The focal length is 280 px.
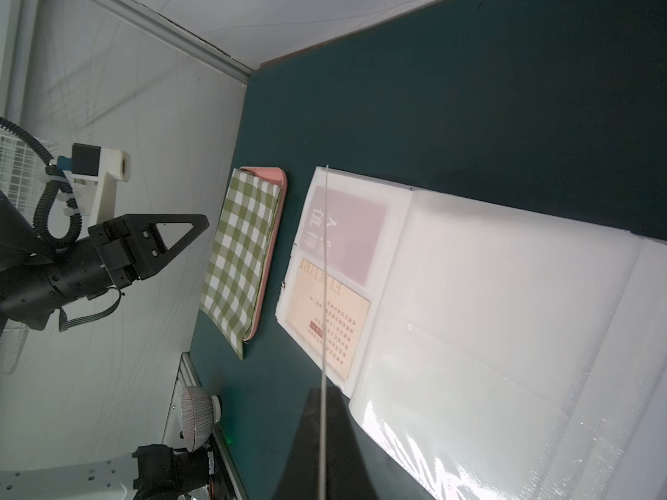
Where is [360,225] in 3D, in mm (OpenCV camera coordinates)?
(32, -29, 356)

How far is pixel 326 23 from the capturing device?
1.495ft

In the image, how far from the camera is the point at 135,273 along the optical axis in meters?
0.28

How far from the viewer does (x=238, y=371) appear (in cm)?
53.8

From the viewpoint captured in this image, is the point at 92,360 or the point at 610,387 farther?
the point at 92,360

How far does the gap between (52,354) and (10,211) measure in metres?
0.57

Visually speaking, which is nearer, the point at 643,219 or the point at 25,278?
the point at 643,219

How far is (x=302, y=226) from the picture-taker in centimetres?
44.4

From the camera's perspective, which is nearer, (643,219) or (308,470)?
(308,470)

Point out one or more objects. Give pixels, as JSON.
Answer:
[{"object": "photo album", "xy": [476, 281]}]

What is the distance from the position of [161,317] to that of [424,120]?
2.471ft

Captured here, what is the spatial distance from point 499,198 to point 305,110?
358 mm

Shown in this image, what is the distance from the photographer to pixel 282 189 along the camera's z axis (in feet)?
1.59

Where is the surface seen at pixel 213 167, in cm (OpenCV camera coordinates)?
(-31.0, -20.0, 71.0)

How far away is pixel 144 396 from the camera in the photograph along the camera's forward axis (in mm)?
758

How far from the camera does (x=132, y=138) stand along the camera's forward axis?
591mm

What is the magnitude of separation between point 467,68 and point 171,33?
613mm

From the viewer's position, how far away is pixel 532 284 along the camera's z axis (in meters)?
0.22
